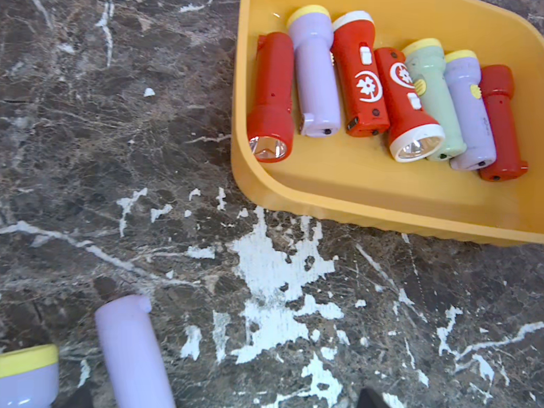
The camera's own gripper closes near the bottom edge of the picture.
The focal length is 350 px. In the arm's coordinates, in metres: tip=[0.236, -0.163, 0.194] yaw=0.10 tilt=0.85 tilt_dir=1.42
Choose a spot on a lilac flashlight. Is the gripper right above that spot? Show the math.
Lilac flashlight: at (145, 400)
Spot straight below the gripper: (163, 367)
Gap right in the picture ≈ -0.011 m
Gap up in the picture ≈ -0.018 m
Picture right, in the arm's axes = (cos(yaw), sin(yaw)) = (cos(0.10), sin(0.10)) = (0.995, 0.100)
Picture up, in the arm's axes = (-sin(yaw), cos(yaw)) = (-0.100, 0.995)
Move = gap right · picture right + gap up · picture up = -0.011 · (0.995, 0.100) + (-0.018) · (-0.100, 0.995) = (-0.009, -0.019) m
Goal = tip + move = (0.236, -0.163) + (-0.009, -0.019) = (0.227, -0.182) m
Distance to move = √((-0.009)² + (-0.019)²) = 0.021 m
Lined up (within 0.02 m)? 0.021 ≥ 0.02, so no
